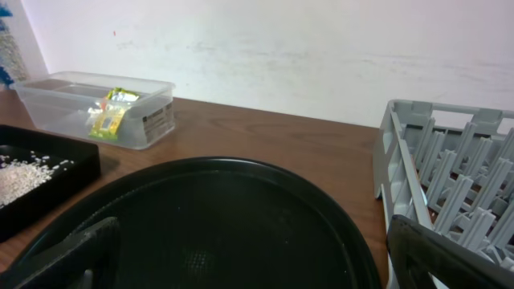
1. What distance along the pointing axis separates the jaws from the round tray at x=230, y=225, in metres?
Around 0.182 metres to go.
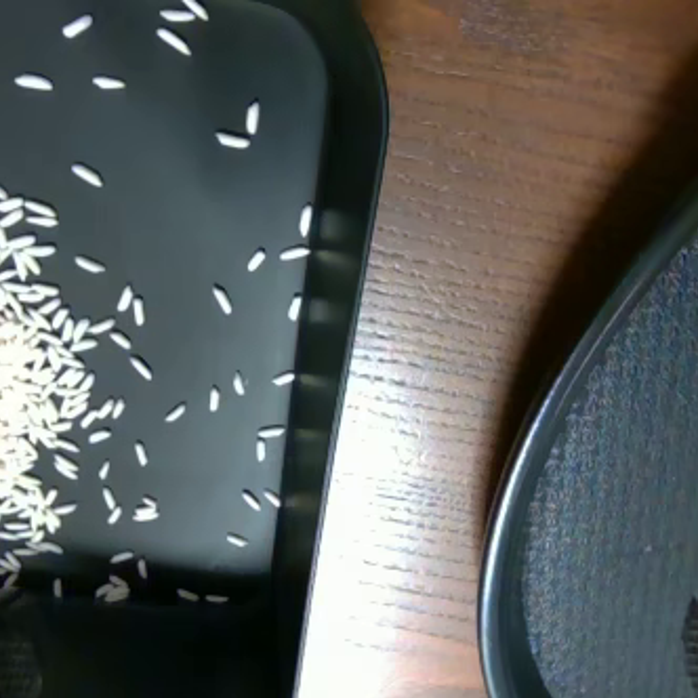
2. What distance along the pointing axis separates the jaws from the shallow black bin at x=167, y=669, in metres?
Around 0.066 metres to go.
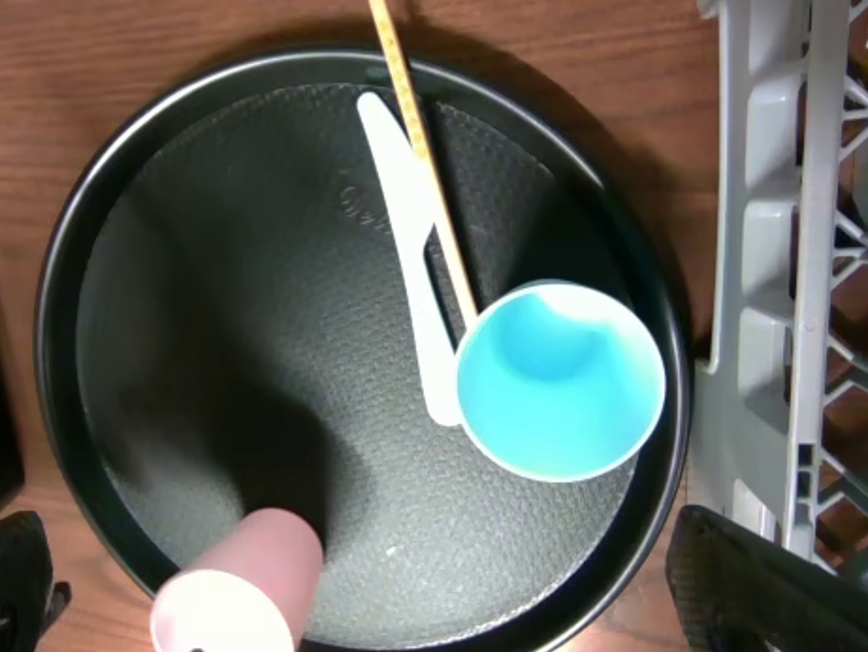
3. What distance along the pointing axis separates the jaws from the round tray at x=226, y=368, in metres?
Around 0.245 metres to go.
